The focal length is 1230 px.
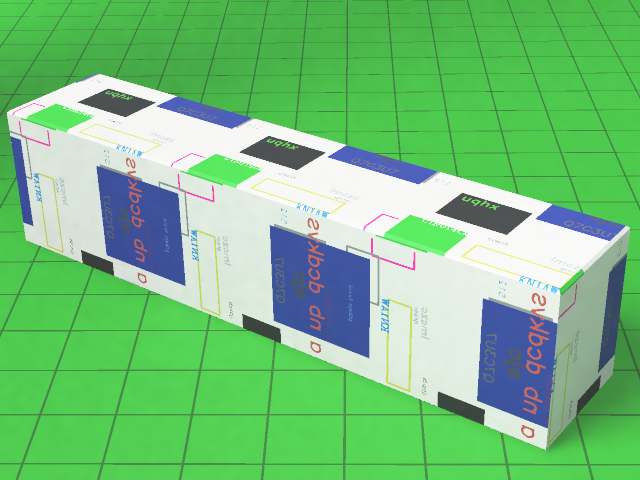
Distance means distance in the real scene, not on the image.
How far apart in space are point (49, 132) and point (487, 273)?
5.92 inches

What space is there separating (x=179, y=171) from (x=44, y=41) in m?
0.254

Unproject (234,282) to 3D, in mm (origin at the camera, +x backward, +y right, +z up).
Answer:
(-349, -24, -12)

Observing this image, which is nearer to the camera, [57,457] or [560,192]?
[57,457]

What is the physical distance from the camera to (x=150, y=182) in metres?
0.353

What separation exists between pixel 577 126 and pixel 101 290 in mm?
204

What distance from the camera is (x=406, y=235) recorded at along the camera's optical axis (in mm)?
307

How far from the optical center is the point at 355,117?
0.488 meters

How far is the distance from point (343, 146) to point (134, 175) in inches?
2.40

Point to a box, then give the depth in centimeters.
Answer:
(331, 250), 32.1 centimeters

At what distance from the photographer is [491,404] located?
309 mm

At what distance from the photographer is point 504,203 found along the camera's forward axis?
12.63 inches

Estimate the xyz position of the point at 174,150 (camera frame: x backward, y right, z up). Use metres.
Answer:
(-0.353, -0.042, 0.026)

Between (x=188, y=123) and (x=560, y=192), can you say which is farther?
(x=560, y=192)

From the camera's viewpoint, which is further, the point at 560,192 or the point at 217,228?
the point at 560,192

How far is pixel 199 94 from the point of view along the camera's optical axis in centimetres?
51.1

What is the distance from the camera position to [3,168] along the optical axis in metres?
0.452

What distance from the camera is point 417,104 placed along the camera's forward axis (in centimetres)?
49.8
